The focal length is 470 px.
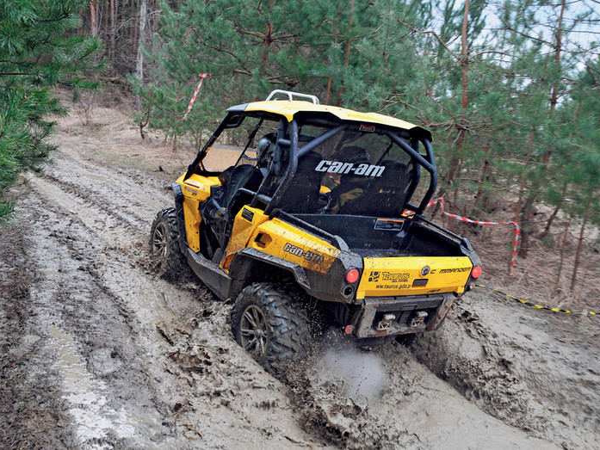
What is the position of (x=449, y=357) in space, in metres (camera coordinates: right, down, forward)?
(1.29, 1.14, 4.06)

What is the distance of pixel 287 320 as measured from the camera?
3454mm

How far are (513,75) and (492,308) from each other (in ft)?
10.3

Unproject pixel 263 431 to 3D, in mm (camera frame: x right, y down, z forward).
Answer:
(-232, 1326, 3015)

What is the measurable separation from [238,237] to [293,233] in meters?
0.74

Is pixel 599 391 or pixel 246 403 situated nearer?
pixel 246 403

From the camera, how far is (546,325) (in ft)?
16.7

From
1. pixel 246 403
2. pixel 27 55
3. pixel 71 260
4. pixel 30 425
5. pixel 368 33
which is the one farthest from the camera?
pixel 368 33

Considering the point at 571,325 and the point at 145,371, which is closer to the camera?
the point at 145,371

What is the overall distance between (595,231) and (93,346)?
235 inches

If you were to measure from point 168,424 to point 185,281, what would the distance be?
246 centimetres

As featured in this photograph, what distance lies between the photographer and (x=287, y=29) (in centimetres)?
899

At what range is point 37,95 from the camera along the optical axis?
331cm

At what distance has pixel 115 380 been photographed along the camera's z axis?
11.0 ft

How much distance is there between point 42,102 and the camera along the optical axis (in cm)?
344

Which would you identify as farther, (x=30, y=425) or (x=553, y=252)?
(x=553, y=252)

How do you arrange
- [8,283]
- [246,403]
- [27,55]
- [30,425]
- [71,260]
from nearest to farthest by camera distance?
[30,425]
[246,403]
[27,55]
[8,283]
[71,260]

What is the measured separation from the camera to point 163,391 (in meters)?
3.27

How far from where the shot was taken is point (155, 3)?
79.1ft

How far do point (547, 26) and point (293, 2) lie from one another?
166 inches

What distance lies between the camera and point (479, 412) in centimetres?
350

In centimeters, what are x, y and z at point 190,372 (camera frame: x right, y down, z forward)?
(-82, 111, 351)

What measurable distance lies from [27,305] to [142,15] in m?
17.5
